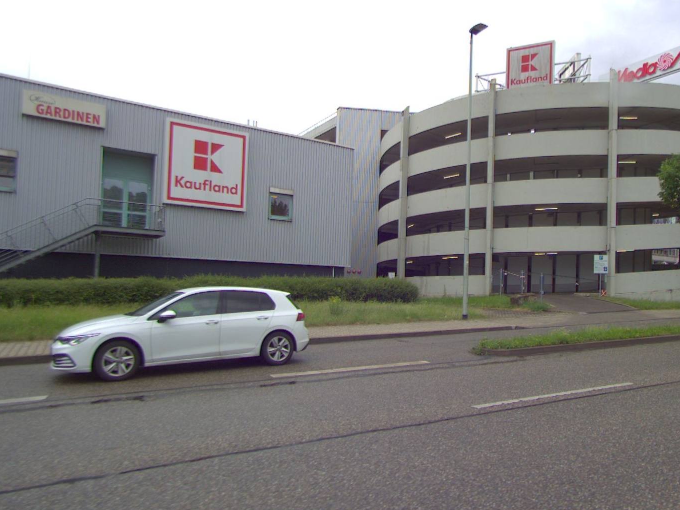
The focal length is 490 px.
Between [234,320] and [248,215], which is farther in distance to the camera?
[248,215]

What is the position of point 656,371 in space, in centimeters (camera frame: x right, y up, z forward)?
(516, -182, 748)

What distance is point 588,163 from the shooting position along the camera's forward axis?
32.6 m

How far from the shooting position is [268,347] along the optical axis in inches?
365

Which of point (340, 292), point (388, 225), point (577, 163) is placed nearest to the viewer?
point (340, 292)

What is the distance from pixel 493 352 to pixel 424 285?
24.1 metres

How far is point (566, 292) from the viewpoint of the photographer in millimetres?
28071

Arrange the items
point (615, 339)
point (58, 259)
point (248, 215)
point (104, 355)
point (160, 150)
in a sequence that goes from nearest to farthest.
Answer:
point (104, 355) → point (615, 339) → point (58, 259) → point (160, 150) → point (248, 215)

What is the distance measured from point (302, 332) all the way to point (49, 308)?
8.27 meters

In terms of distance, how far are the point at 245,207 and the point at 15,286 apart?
42.0 ft

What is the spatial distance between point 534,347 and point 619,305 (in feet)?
51.5

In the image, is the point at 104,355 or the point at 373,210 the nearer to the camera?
the point at 104,355

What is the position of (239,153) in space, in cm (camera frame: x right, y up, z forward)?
(-515, 508, 2674)

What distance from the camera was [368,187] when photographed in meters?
43.3

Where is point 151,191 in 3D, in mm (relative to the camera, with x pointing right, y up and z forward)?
(-8943, 2916, 24970)

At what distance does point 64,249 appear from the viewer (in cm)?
2348

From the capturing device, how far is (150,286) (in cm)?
1714

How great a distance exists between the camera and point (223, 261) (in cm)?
2669

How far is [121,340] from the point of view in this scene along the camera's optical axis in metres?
8.13

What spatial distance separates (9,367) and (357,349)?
6404 mm

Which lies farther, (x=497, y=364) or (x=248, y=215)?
(x=248, y=215)

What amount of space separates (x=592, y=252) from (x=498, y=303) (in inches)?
302

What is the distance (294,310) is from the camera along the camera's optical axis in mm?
9615
